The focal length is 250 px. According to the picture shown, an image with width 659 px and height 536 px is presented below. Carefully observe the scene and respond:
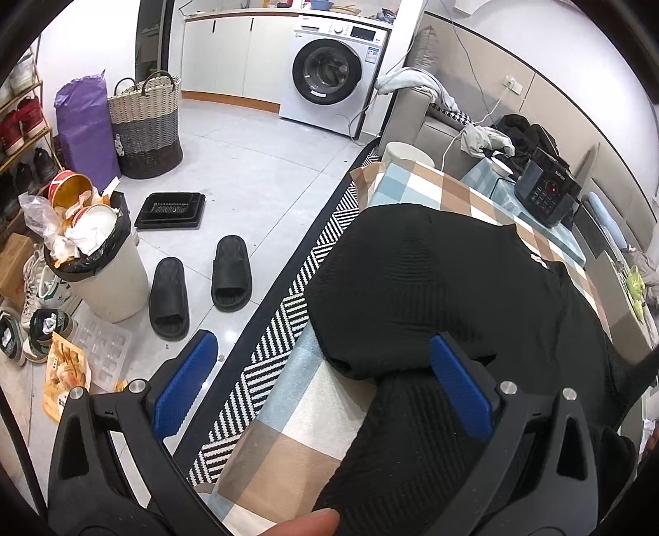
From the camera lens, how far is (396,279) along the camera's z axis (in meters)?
0.24

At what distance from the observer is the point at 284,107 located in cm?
163.3

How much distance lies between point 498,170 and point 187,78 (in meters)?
2.58

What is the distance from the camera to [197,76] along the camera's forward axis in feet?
5.44

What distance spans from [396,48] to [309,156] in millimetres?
950

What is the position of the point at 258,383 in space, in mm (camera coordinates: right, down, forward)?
(-157, 304, 557)

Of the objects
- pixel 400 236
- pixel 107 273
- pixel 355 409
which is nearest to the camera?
pixel 355 409

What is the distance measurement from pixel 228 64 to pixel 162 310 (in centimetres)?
201.0

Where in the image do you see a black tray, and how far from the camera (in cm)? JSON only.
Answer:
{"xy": [171, 210], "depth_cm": 82.6}

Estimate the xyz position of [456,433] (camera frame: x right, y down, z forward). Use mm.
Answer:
(93, 121, 128)

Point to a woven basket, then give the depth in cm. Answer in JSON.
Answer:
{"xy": [146, 124], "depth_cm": 77.0}

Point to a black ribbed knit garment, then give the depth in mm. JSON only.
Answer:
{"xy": [432, 288], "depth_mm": 216}

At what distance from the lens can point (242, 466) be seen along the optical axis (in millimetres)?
121

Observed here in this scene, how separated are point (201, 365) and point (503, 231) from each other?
46.2cm

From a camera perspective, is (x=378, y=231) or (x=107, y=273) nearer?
(x=378, y=231)

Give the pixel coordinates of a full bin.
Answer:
(99,268)

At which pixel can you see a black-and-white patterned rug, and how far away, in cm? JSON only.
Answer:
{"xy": [288, 296], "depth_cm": 76.1}

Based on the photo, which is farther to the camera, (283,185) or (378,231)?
(283,185)

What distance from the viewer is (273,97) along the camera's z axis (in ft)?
5.48

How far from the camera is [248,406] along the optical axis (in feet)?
1.66

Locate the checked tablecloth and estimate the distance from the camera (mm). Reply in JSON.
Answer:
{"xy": [296, 412], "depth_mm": 155}

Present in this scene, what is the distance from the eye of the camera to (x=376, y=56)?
3.949 ft

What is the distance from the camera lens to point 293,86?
1.49 m
